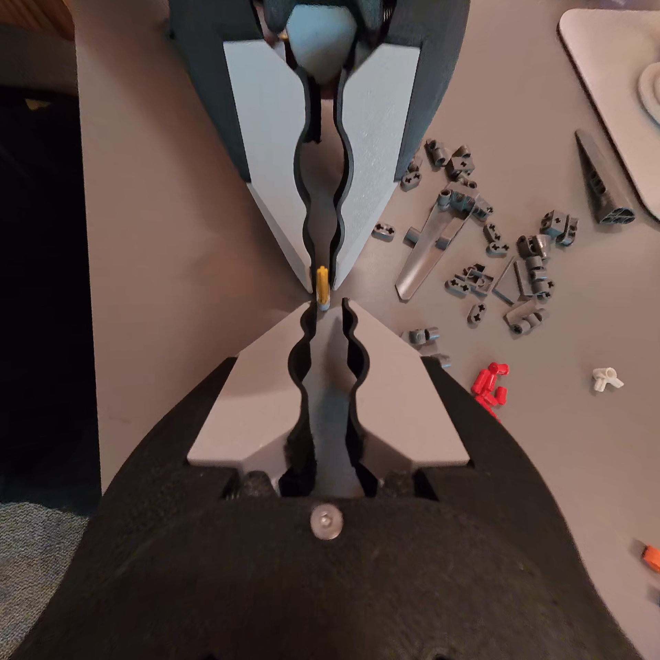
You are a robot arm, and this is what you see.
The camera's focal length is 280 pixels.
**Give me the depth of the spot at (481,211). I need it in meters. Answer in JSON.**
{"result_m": 0.187}

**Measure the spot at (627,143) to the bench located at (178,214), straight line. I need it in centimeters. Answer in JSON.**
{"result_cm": 34.7}

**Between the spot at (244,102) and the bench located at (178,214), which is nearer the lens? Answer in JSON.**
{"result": "spot at (244,102)"}

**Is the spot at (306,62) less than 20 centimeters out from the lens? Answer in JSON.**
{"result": true}

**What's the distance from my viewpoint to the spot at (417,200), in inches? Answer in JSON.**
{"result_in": 7.4}

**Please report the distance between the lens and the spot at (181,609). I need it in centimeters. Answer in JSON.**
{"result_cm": 4.0}

